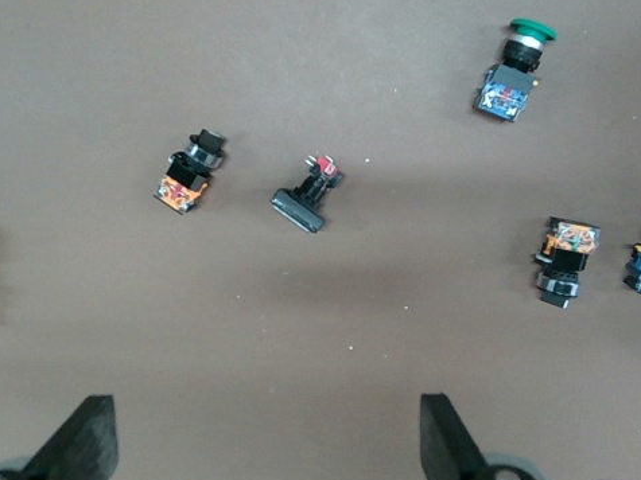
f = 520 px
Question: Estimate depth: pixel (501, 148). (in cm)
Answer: Somewhere near 46.1 cm.

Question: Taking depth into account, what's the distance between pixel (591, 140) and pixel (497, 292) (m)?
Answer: Approximately 0.157 m.

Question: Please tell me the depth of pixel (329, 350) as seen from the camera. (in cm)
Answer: About 51.7 cm.

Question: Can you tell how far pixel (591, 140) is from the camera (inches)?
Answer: The depth is 17.9 in.

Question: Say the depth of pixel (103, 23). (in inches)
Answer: That's 18.1 in.

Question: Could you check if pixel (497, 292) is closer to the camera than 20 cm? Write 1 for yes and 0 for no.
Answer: 0

